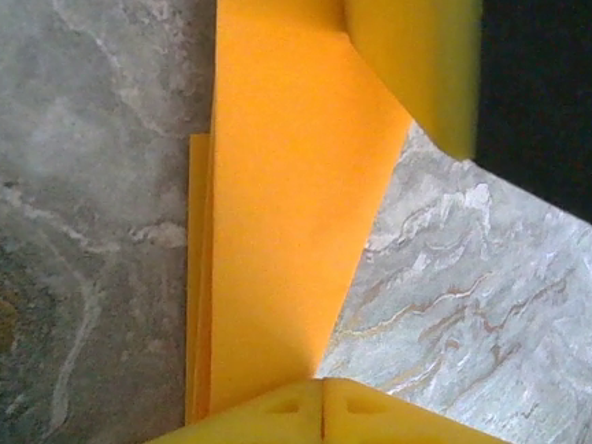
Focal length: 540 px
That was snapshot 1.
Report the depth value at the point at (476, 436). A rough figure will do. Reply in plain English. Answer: Maybe 7 cm.
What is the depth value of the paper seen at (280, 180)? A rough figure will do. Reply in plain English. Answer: Roughly 9 cm from the viewpoint.
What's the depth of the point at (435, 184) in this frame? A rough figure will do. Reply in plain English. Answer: I'd say 13 cm.
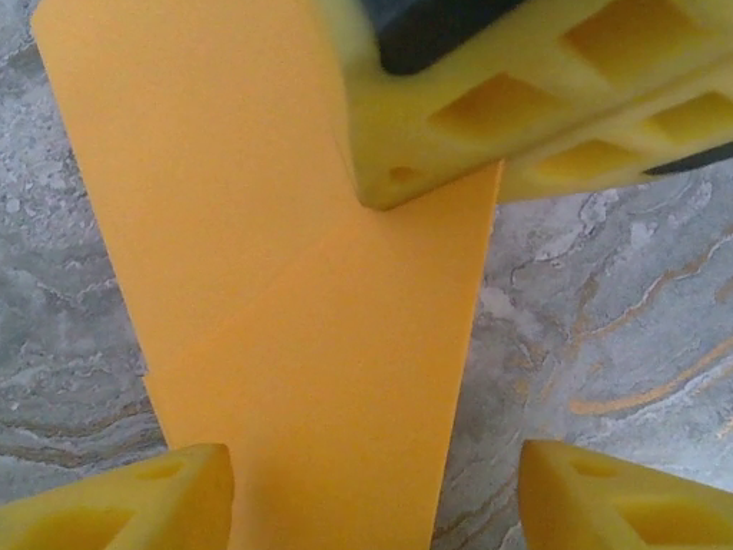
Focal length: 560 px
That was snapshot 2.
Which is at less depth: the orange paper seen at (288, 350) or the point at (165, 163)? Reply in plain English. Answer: The orange paper seen at (288, 350) is the nearer one.
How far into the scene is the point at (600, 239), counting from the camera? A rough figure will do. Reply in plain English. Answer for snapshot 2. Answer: It's 13 cm away.
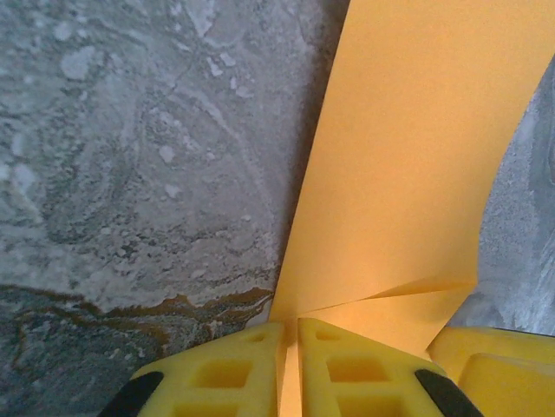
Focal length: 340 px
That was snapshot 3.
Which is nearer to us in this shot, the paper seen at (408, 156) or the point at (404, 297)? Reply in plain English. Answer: It's the paper seen at (408, 156).
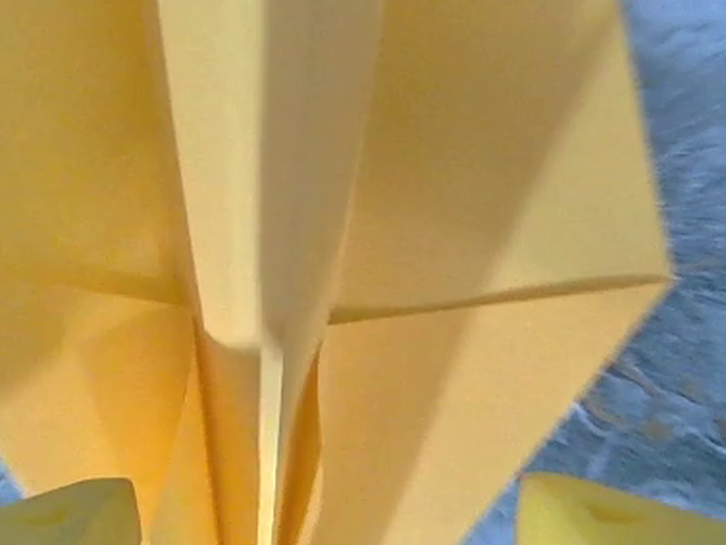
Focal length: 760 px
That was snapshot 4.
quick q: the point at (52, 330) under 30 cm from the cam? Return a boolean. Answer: True
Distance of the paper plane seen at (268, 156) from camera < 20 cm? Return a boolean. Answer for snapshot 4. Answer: True
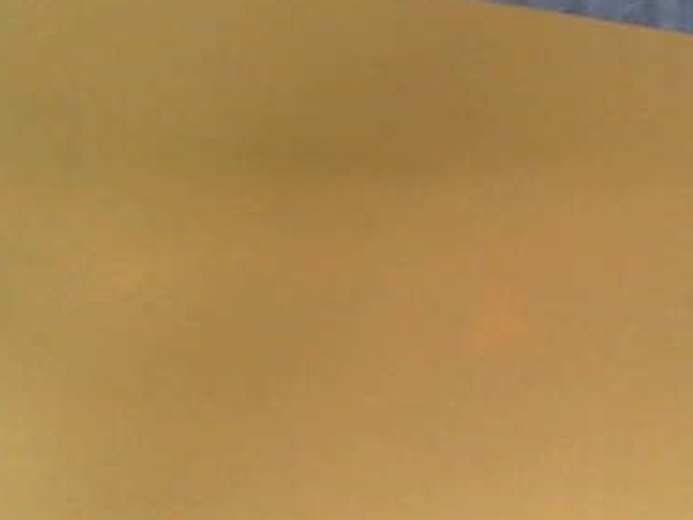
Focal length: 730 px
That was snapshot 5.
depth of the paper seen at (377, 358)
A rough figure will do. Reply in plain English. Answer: I'd estimate 15 cm.
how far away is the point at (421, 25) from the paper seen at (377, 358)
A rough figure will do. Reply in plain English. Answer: Somewhere around 7 cm.
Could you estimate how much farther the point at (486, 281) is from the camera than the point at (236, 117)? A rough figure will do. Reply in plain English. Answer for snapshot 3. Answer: Depth difference is 10 cm.
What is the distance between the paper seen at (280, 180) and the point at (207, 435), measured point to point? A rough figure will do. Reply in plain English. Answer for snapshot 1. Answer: Just about 4 cm.
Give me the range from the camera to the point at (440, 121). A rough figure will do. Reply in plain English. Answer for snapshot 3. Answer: Somewhere near 10 cm.
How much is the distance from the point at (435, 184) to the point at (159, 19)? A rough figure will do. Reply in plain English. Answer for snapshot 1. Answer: My estimate is 8 cm.
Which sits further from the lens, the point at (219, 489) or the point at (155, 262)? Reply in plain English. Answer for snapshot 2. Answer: The point at (155, 262), by depth.
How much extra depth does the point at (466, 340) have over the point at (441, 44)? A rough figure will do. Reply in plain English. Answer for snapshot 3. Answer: The point at (466, 340) sits 5 cm further back.
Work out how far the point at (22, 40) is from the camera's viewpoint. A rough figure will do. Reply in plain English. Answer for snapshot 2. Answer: About 16 cm from the camera.
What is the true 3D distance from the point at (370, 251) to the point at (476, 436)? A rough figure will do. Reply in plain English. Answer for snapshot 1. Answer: It's about 5 cm.
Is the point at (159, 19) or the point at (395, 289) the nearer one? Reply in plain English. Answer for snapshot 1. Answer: Should be the point at (159, 19).
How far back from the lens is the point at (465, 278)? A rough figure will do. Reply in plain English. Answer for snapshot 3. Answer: Roughly 15 cm.
